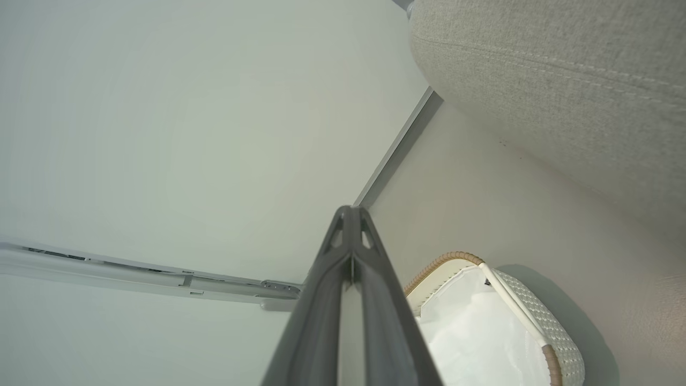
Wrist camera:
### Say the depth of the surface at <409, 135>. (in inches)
33.1 in

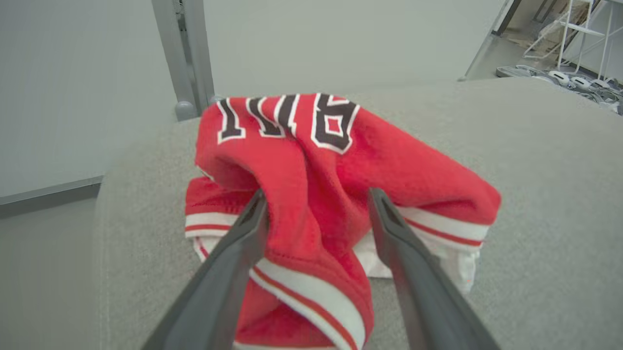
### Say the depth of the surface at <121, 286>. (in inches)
6.7 in

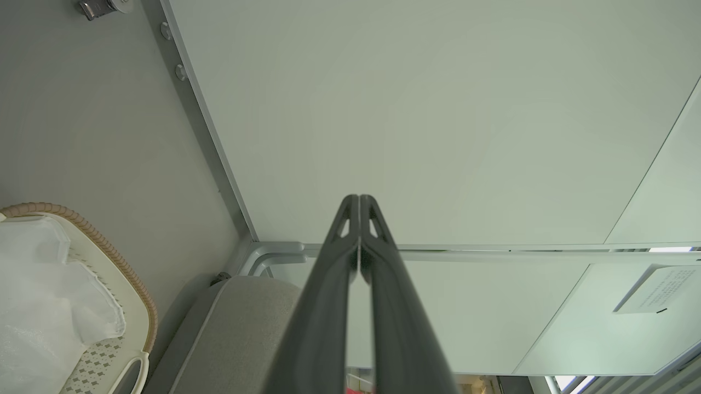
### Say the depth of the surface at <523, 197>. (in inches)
28.7 in

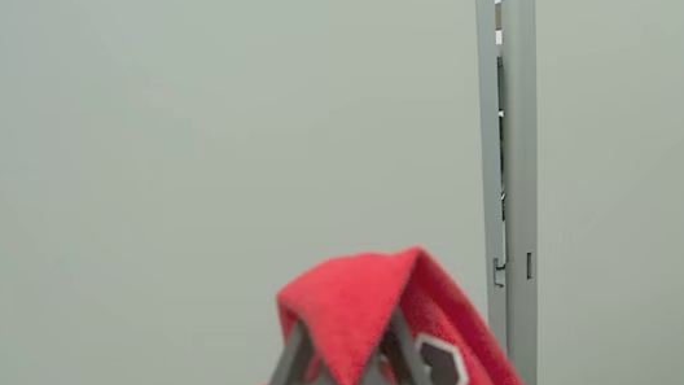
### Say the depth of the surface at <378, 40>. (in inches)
26.3 in

